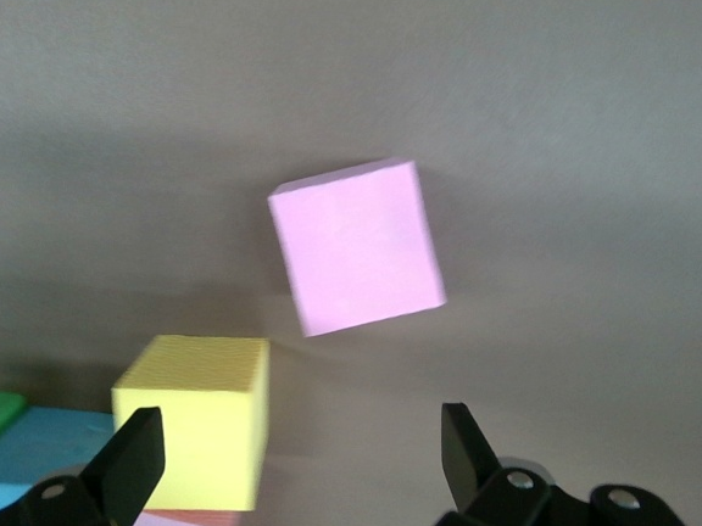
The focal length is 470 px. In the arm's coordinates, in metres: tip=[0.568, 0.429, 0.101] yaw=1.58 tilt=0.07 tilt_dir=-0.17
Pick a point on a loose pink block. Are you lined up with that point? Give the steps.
Loose pink block: pixel (358, 246)
Spot straight below the gripper: (315, 315)
Gap right in the image ≈ 0.021 m
Gap up in the image ≈ 0.050 m
Image right, in the arm's axes = (cos(yaw), sin(yaw)) = (cos(1.58), sin(1.58)) = (-0.009, 1.000)
Image up, in the arm's axes = (-sin(yaw), cos(yaw)) = (-1.000, -0.009)
Move = gap right · image right + gap up · image up = 0.021 · (-0.009, 1.000) + 0.050 · (-1.000, -0.009) = (-0.050, 0.021) m
Target = tip + move = (0.568, 0.429) + (-0.050, 0.021) = (0.518, 0.450) m
Length of the move = √((-0.050)² + 0.021²) = 0.054 m
Lined up (within 0.02 m)? 0.054 ≥ 0.02, so no
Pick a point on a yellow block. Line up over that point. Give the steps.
Yellow block: pixel (195, 417)
Spot straight below the gripper: (315, 315)
Gap right in the image ≈ -0.049 m
Gap up in the image ≈ -0.024 m
Image right, in the arm's axes = (cos(yaw), sin(yaw)) = (cos(1.58), sin(1.58)) = (-0.009, 1.000)
Image up, in the arm's axes = (-sin(yaw), cos(yaw)) = (-1.000, -0.009)
Move = gap right · image right + gap up · image up = -0.049 · (-0.009, 1.000) + (-0.024) · (-1.000, -0.009) = (0.024, -0.049) m
Target = tip + move = (0.568, 0.429) + (0.024, -0.049) = (0.592, 0.380) m
Length of the move = √(0.024² + (-0.049)²) = 0.055 m
Lined up to begin with (within 0.02 m)? 0.055 ≥ 0.02, so no
